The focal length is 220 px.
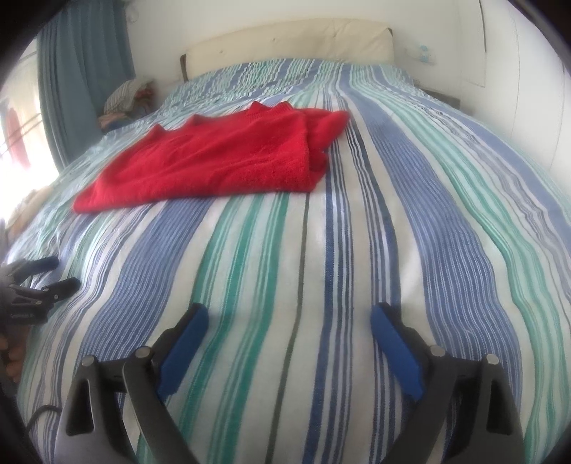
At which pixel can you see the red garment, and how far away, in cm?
(215, 157), 19.9 cm

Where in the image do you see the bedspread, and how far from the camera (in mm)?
(321, 285), 108 mm

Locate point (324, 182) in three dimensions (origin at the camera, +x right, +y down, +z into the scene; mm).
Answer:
(29, -50, 166)

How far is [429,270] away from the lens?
0.339 ft

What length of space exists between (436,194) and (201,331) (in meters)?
0.189

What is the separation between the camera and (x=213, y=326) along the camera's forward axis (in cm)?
9.9

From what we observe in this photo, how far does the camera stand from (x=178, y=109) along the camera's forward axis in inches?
32.17

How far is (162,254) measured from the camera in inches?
5.36

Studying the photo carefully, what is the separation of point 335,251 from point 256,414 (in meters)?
0.092

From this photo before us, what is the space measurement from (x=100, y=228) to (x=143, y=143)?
0.221 meters

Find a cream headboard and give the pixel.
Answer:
(286, 39)

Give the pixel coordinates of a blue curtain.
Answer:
(82,71)

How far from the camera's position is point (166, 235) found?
0.150m

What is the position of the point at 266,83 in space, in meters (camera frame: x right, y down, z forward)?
(-0.114, -0.890, 0.961)

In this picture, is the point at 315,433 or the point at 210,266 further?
the point at 210,266

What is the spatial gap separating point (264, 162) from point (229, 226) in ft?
0.218

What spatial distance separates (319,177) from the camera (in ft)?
0.560

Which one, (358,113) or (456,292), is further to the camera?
(358,113)

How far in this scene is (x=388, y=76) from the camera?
842mm

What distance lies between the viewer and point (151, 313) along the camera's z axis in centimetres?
10.4

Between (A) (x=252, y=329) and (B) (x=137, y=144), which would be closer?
(A) (x=252, y=329)
